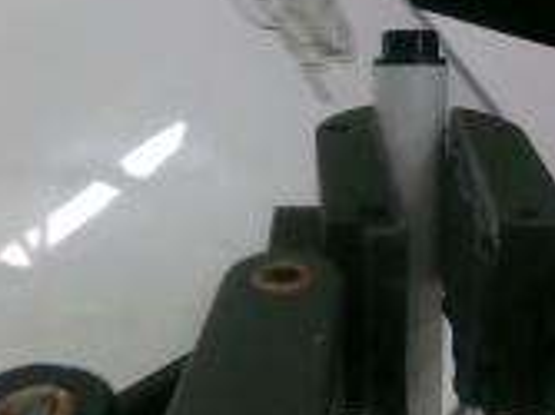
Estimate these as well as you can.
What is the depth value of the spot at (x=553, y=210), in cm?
It's 8.0 centimetres away.
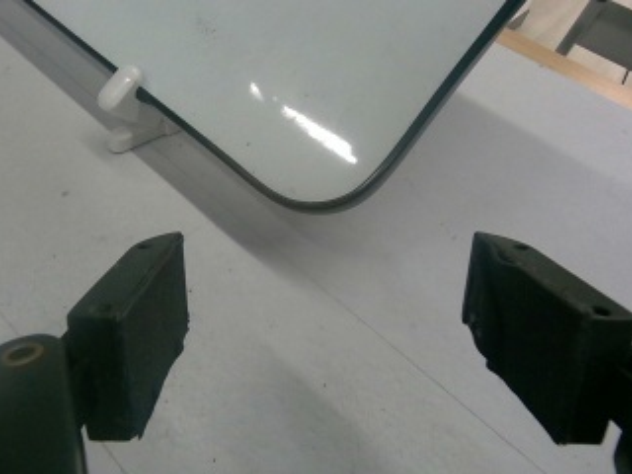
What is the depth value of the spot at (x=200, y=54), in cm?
It's 17.6 centimetres away.
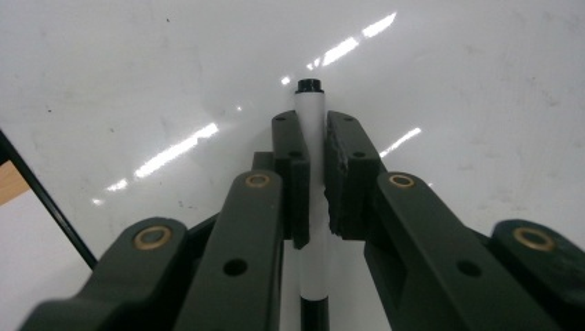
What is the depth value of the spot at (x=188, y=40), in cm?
It's 10.0 centimetres away.
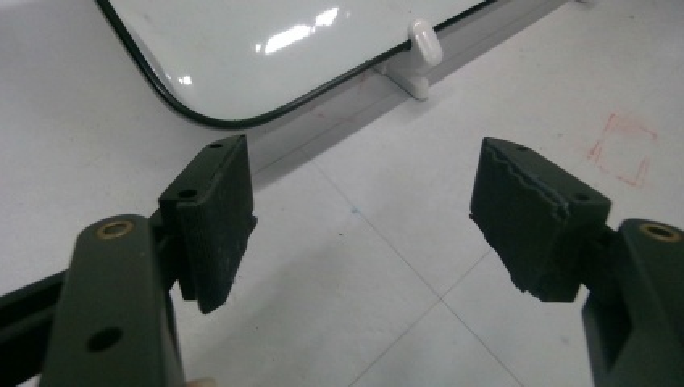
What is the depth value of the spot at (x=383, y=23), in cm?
It's 16.0 centimetres away.
